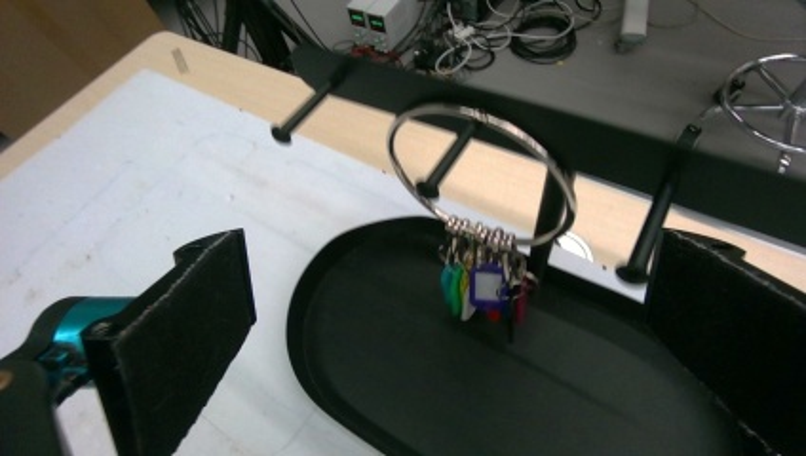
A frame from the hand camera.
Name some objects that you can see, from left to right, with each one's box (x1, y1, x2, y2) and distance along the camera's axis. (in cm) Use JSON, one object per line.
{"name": "black oval tray", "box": [287, 218, 739, 456], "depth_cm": 30.2}
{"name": "colorful key tag", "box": [460, 268, 475, 321], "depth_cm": 26.6}
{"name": "coiled black cable", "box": [464, 36, 496, 70], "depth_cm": 145.7}
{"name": "colorful key tag", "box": [470, 262, 508, 312], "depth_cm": 24.1}
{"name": "coiled black cable", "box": [509, 11, 578, 65], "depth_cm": 140.0}

